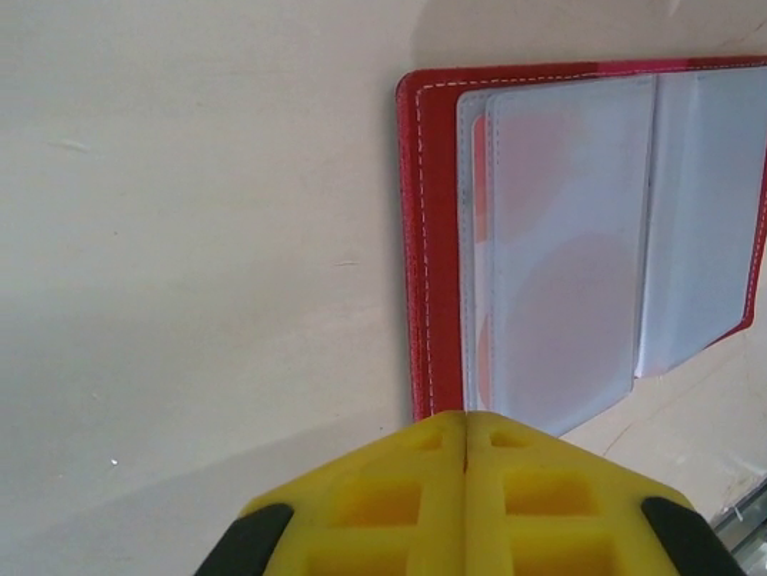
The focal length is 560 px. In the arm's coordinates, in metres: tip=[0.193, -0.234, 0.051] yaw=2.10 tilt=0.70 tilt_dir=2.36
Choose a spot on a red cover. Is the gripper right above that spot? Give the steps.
Red cover: pixel (430, 93)
Where the gripper would land: (362, 362)
Offset right in the picture: about 0.015 m
Offset up in the picture: about 0.055 m
Picture right, in the arm's axes = (cos(yaw), sin(yaw)) = (cos(2.10), sin(2.10)) = (-0.505, 0.863)
Picture up, in the arm's axes = (-sin(yaw), cos(yaw)) = (-0.863, -0.505)
Move = offset right * picture right + offset up * picture up = 0.015 * (-0.505, 0.863) + 0.055 * (-0.863, -0.505) = (-0.055, -0.015) m
New position = tip + move = (0.193, -0.234) + (-0.055, -0.015) = (0.138, -0.249) m
Distance to move = sqrt((-0.055)^2 + (-0.015)^2) = 0.057 m
Lined up (within 0.02 m)? 0.057 >= 0.02, so no
